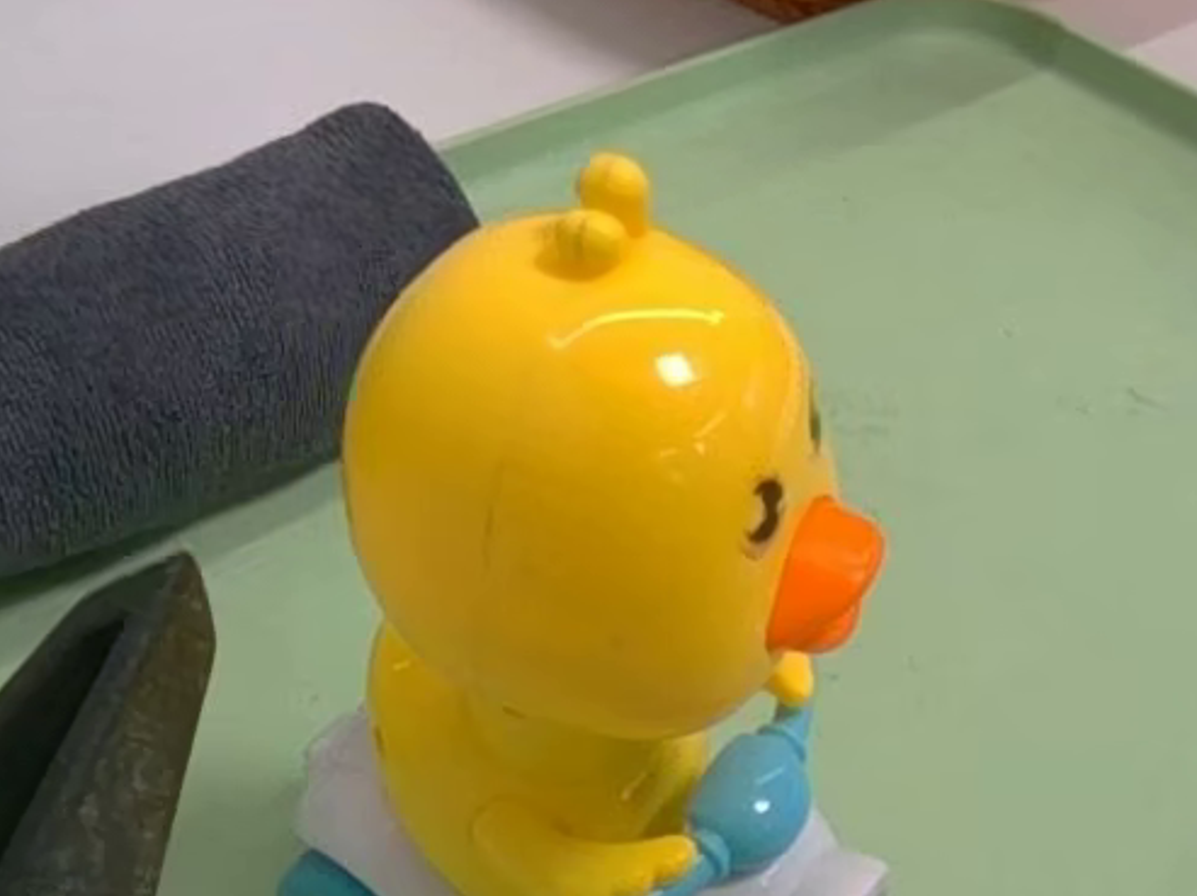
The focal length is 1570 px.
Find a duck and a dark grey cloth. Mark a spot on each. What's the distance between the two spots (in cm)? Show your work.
Duck: pixel (620, 552), depth ≈ 15.4 cm
Dark grey cloth: pixel (91, 389), depth ≈ 25.5 cm
Difference across the image ≈ 9.5 cm
Depth difference = 25.5 − 15.4 = 10.1 cm
Straight-line distance = √(difference across the image² + depth difference²) = √(9.5² + 10.1²) = 13.9 cm
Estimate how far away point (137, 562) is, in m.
0.282
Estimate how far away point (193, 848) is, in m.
0.242
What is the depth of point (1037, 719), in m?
0.274
